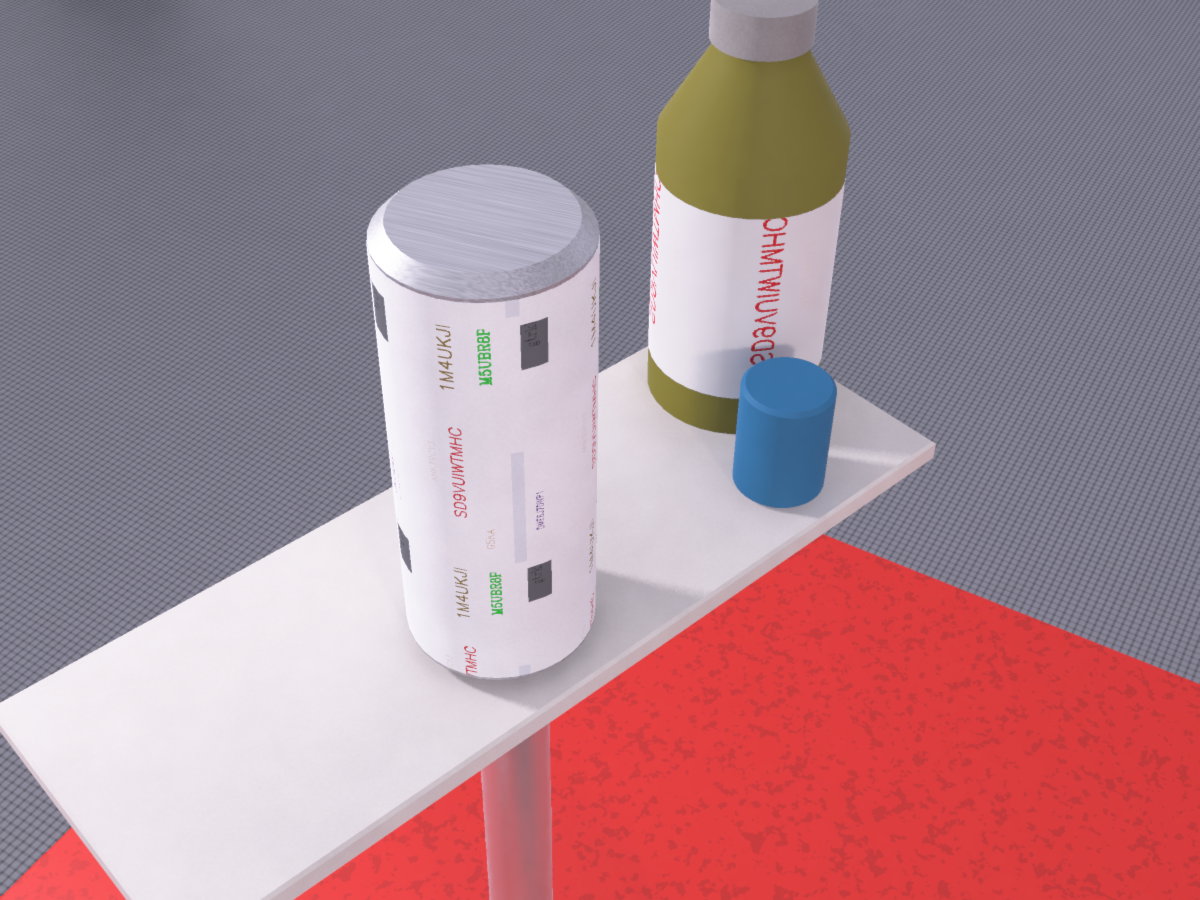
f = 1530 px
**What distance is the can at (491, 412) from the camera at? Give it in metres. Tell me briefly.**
0.350 m from the camera.

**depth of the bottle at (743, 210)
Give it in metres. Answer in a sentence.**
The bottle at (743, 210) sits about 0.439 m away.

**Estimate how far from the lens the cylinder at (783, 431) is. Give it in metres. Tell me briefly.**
Close to 0.447 m.

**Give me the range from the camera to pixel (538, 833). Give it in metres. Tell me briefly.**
Depth: 0.527 m.

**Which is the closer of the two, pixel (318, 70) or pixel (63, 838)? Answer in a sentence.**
Pixel (63, 838) is in front.

